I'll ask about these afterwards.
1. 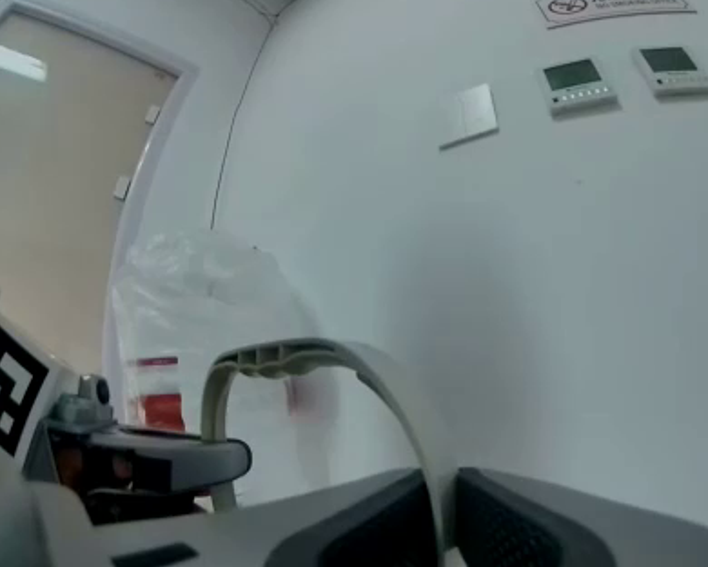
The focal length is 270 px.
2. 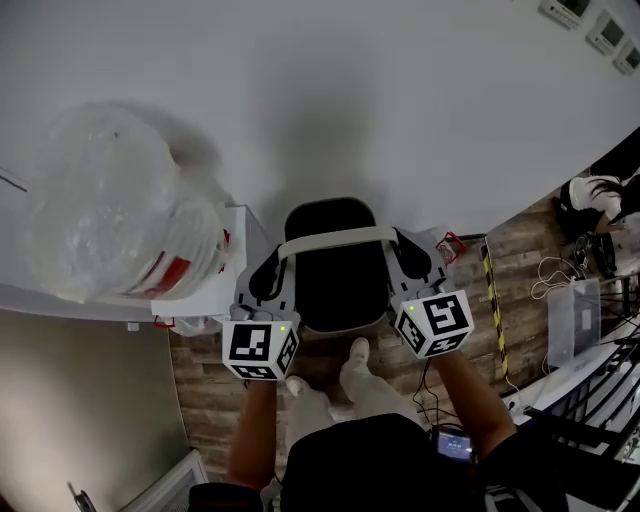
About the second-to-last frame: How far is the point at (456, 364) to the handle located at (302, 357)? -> ~214 millimetres
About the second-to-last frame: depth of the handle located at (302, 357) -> ~130 millimetres
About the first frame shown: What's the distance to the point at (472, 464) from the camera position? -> ~241 millimetres
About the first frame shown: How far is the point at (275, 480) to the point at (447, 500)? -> ~361 millimetres
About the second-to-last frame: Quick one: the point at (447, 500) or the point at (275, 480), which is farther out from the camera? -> the point at (275, 480)
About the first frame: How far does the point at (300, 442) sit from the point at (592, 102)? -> ~661 millimetres
